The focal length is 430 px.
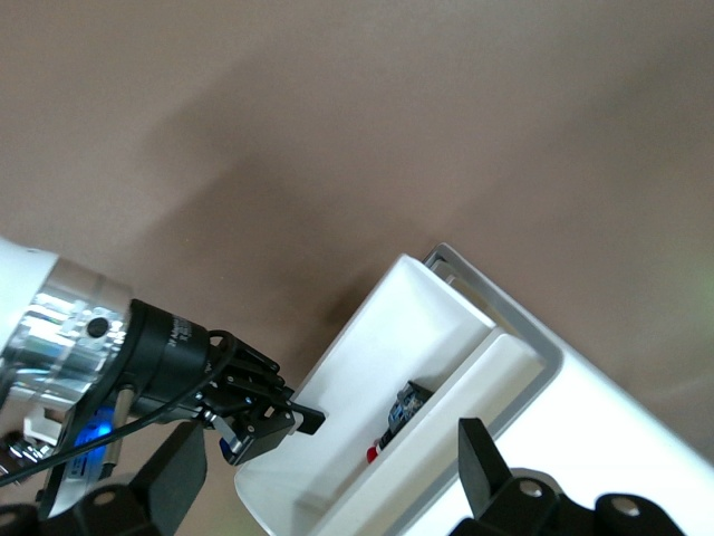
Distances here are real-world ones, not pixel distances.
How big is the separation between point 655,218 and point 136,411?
566 mm

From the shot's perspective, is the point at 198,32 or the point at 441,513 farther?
the point at 198,32

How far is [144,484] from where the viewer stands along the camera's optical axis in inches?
4.44

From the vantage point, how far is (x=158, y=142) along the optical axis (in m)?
0.45

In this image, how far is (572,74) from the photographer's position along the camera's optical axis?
0.45m

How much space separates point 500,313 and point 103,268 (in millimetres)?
433

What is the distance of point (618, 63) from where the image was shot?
45.2 cm

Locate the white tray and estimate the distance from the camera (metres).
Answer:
(368, 370), 0.382 metres

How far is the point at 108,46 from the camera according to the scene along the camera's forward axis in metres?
0.42

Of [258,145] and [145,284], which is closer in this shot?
[258,145]

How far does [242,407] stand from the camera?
1.036 ft

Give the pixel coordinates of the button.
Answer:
(374, 453)

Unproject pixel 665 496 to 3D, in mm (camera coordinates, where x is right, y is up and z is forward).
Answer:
(177, -131, 247)

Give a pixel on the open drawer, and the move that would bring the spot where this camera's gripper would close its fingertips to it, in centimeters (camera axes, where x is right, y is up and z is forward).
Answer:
(329, 486), offset (-1.8, -14.8, 24.8)

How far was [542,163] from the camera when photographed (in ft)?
1.57

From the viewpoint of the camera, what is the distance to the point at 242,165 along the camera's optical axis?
1.518ft

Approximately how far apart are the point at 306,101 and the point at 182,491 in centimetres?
39.9

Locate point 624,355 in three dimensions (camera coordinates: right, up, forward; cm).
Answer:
(34.6, -11.2, 56.0)

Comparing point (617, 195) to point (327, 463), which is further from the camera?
point (617, 195)

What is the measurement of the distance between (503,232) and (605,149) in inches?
5.63
